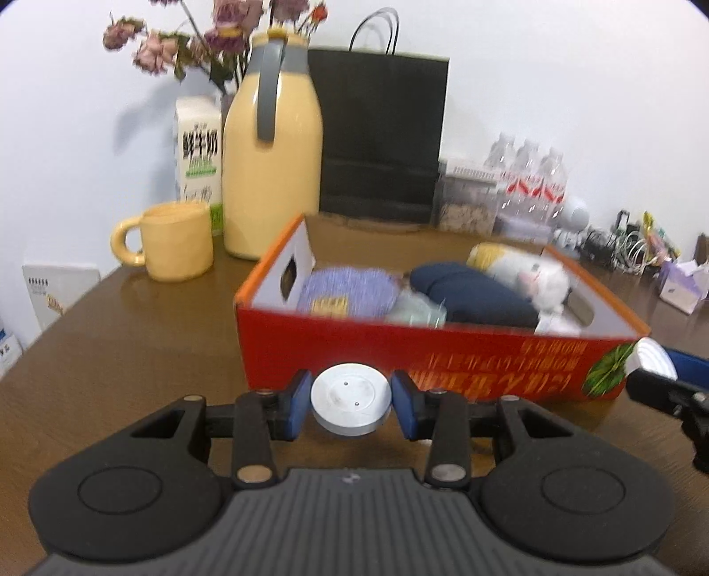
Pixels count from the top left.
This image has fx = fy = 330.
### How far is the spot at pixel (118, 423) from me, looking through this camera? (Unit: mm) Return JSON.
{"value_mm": 173}

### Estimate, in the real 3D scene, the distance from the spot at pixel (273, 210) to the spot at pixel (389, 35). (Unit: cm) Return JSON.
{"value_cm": 44.3}

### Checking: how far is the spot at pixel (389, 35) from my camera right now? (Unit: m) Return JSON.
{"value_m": 0.494}

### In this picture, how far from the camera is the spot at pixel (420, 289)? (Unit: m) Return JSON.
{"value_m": 0.273}

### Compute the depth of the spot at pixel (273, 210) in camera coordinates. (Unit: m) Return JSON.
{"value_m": 0.404}

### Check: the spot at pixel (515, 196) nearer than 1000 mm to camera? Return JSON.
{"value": true}

